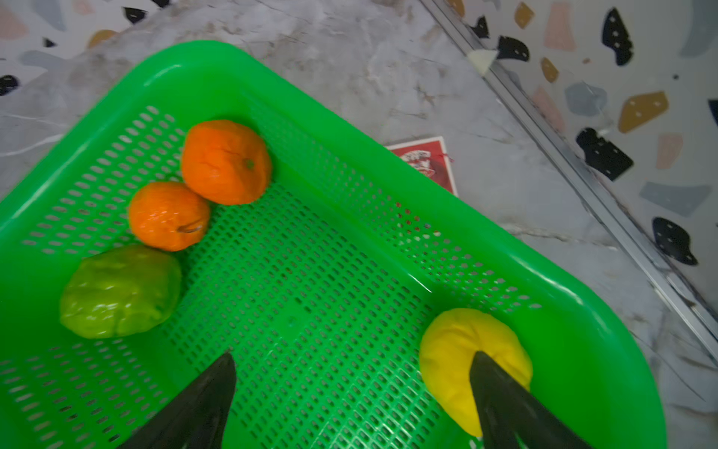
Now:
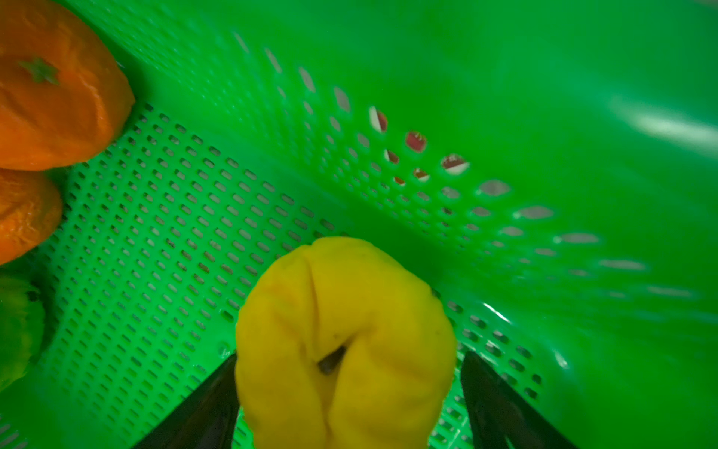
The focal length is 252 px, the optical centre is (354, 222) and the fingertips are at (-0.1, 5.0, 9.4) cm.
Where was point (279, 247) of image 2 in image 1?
[336, 262]
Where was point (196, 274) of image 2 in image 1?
[284, 273]
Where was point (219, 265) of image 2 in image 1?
[299, 269]
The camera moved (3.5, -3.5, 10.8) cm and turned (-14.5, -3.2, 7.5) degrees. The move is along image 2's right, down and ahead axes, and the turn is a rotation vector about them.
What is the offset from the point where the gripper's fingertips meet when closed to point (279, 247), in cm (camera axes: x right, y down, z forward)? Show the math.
Same point in image 1: (336, 262)
Lens distortion: small
Corrected for the turn = (336, 262) rotated by (14.5, 3.2, -7.5) degrees = (351, 199)
Shift in x = 351 - 279 = 72 px
Pixels from centre = 351 - 354 = -3 px
Depth = (focal length * move right - pixels from centre * move ahead) / shift = (252 * 3.5 - (-3) * 10.8) / 72 = (882 - (-32.4)) / 72 = 914.4 / 72 = 12.7 cm
Right of the camera = (x - centre x) * depth / focal length = (279 - 354) * 12.7 / 252 = -3.8 cm
Down from the camera = (y - centre y) * depth / focal length = (247 - 222) * 12.7 / 252 = 1.3 cm
From the fingertips = (right, down, depth) - fingertips = (-3.8, 1.3, 12.7) - (-0.1, 5.0, 9.4) = (-3.7, -3.7, 3.3) cm
Between the fingers? no
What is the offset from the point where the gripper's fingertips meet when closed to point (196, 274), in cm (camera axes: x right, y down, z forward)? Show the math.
Same point in image 1: (284, 273)
Lens distortion: small
Corrected for the turn = (284, 273) rotated by (14.5, 3.2, -7.5) degrees = (303, 216)
Shift in x = 303 - 196 = 107 px
Pixels from centre = 303 - 354 = -51 px
Depth = (focal length * move right - pixels from centre * move ahead) / shift = (252 * 3.5 - (-51) * 10.8) / 107 = (882 - (-550.8)) / 107 = 1432.8 / 107 = 13.4 cm
Right of the camera: about -8.4 cm
Down from the camera: about 2.6 cm
From the fingertips = (right, down, depth) - fingertips = (-8.4, 2.6, 13.4) - (-0.1, 5.0, 9.4) = (-8.3, -2.4, 4.0) cm
Between the fingers? no
